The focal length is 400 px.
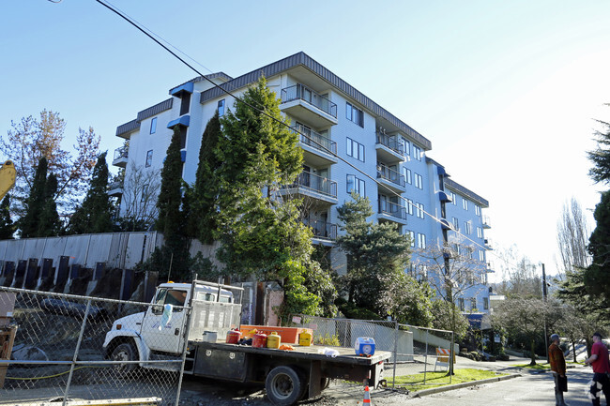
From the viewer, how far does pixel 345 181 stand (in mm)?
30562

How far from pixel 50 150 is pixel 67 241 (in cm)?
1947

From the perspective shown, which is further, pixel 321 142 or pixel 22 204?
pixel 22 204

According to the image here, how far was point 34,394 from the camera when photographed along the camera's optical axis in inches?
324

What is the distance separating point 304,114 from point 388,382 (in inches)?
768

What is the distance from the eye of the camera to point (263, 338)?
9.20m

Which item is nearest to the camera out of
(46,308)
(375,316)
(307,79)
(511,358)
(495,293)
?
(46,308)

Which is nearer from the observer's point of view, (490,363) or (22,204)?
(490,363)

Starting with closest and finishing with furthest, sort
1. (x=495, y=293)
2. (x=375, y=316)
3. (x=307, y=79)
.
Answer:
(x=375, y=316) → (x=307, y=79) → (x=495, y=293)

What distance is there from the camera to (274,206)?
62.7ft

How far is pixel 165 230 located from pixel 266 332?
12948 millimetres

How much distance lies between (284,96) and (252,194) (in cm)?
1205

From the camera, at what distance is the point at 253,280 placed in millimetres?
18016

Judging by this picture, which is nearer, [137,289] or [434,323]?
[137,289]

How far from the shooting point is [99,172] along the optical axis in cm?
2903

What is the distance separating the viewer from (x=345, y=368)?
332 inches

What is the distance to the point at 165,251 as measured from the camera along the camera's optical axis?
2106 centimetres

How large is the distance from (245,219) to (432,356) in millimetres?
13440

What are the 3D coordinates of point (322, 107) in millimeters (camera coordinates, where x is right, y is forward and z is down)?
(1282, 29641, -7067)

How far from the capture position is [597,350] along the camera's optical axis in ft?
30.9

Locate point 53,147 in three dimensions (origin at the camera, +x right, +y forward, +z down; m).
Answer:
(-24.88, 39.78, -5.49)

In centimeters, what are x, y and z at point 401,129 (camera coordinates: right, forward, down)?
(925, 3859, -704)

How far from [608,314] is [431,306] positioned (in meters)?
11.8
